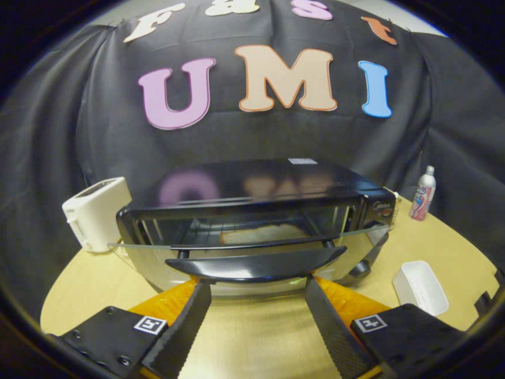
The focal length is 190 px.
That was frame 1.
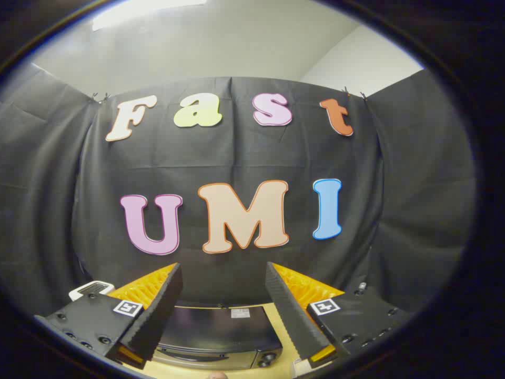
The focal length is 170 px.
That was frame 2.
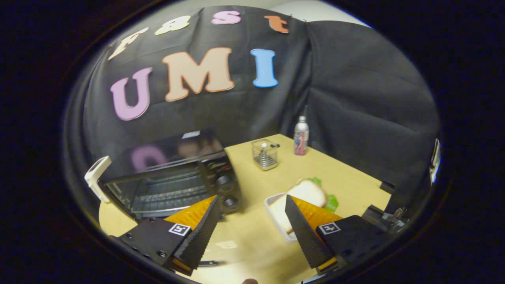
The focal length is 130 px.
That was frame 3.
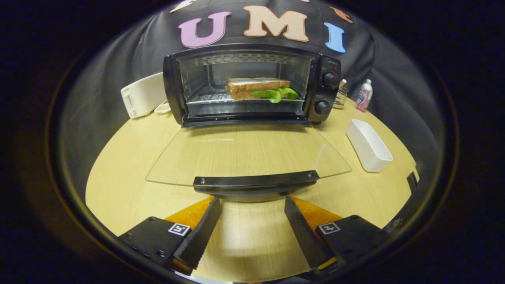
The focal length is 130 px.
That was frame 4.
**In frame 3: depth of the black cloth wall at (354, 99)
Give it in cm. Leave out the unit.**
58.2

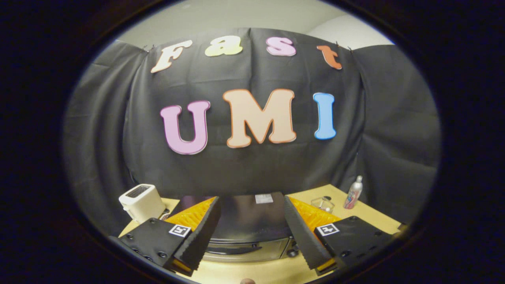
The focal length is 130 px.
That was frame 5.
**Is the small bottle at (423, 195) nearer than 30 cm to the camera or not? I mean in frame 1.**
No

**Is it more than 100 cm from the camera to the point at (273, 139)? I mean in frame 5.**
No

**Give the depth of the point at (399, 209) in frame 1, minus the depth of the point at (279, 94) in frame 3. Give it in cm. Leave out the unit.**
-26.5

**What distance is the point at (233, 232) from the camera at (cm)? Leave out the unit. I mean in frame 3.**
23.2

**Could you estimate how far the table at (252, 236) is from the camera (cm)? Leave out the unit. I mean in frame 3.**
22.2

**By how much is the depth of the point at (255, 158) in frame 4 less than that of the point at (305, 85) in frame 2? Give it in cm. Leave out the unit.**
63.9

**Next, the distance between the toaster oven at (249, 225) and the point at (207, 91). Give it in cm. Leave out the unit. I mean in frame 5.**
65.7

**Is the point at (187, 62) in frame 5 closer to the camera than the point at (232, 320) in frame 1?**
No

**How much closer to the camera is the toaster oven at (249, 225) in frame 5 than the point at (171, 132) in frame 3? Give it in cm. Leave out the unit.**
34.7

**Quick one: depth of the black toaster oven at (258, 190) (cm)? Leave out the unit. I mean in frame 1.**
21.1

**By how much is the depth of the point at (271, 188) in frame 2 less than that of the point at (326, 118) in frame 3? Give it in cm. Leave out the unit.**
11.4

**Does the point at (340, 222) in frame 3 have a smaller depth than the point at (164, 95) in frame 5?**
Yes

